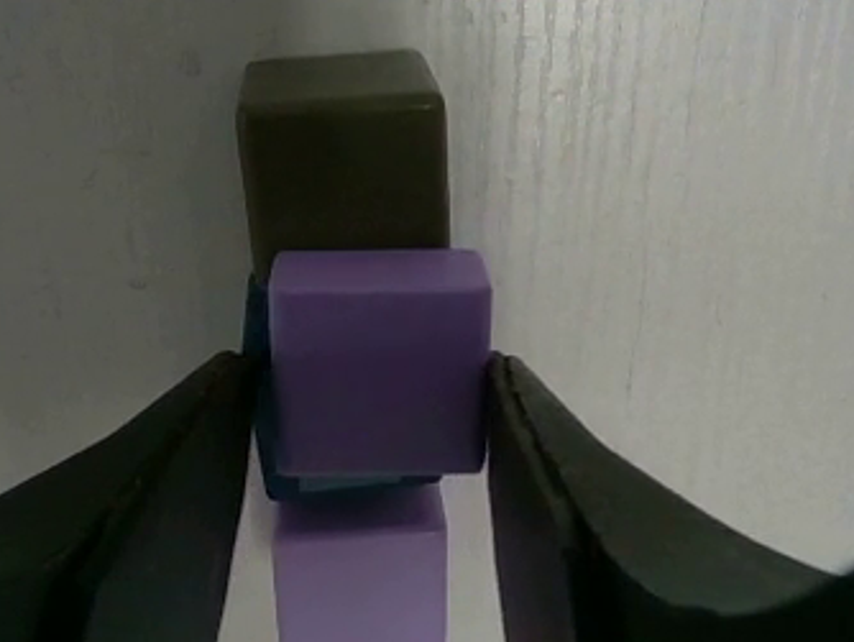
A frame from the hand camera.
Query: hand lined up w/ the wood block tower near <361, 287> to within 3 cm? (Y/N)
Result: Y.
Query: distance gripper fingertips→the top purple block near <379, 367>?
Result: Looks like 10 mm.
